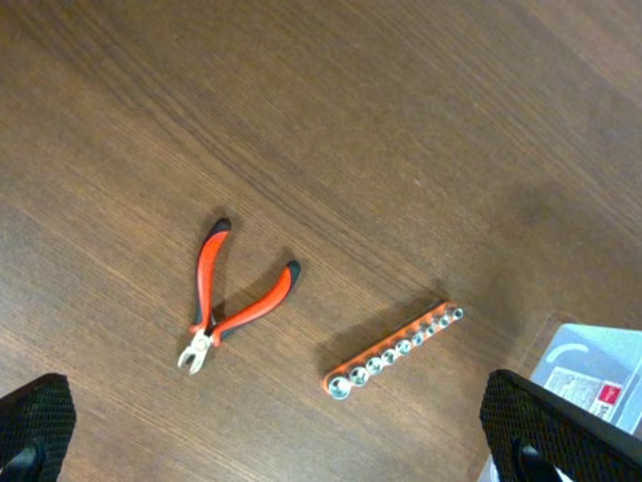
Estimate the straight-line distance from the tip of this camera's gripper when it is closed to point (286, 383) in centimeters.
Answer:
23.8

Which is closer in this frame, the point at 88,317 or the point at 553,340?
the point at 88,317

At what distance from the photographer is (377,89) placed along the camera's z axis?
34.9 centimetres

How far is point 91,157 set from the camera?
28.8 cm

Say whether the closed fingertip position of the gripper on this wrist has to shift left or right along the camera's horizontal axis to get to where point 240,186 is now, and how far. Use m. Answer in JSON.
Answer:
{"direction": "left", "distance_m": 0.050}

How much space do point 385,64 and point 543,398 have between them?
1.045 ft

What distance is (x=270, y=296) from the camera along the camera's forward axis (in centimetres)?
31.0

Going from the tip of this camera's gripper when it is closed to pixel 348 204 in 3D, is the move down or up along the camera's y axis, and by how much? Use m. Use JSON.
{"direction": "up", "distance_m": 0.062}

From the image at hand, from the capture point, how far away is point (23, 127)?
27.7 cm

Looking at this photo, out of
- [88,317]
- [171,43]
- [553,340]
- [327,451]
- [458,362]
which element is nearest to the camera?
[88,317]

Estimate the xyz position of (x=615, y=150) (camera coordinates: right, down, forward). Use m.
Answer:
(0.261, -0.080, 0.410)

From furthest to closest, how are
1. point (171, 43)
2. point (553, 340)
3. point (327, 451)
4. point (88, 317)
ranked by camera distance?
point (553, 340) → point (327, 451) → point (171, 43) → point (88, 317)

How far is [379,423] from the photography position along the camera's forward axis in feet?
1.117

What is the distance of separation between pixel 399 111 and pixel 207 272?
19.6cm

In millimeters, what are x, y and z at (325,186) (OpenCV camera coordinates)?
(3, -41, 334)

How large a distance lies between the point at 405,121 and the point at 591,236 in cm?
19.7

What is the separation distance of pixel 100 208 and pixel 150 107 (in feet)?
0.261

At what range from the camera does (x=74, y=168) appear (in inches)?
11.22

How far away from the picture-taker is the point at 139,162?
29.7cm

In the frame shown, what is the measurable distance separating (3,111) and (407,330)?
0.329 m

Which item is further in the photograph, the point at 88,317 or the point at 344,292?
the point at 344,292

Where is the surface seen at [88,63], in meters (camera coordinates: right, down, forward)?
(-0.163, -0.124, 0.290)

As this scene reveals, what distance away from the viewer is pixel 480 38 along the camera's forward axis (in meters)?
0.376

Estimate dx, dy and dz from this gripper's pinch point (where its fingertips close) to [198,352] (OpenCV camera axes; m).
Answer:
(-0.076, 0.044, 0.203)

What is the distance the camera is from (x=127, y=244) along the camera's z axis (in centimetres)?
29.3

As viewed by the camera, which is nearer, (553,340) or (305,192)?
(305,192)

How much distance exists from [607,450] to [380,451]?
306 millimetres
